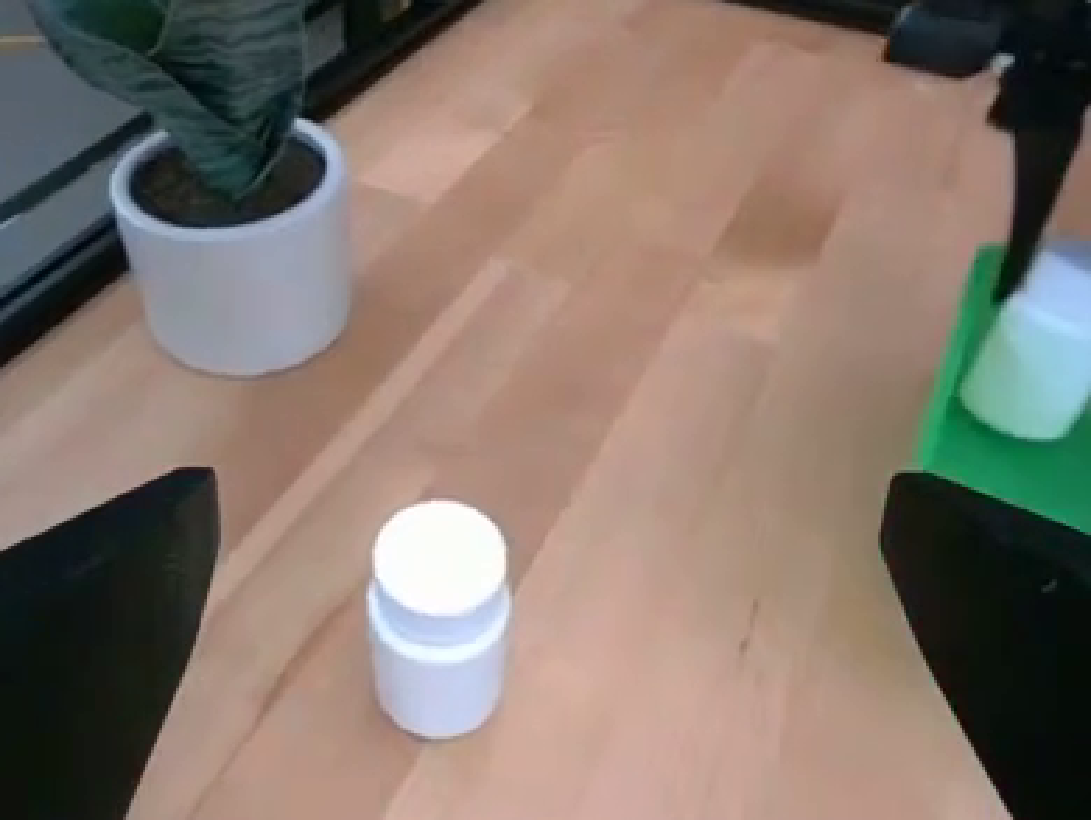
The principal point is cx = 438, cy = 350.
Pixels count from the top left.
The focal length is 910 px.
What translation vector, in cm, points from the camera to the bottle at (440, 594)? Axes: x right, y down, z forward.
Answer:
(0.0, 6.3, 23.6)
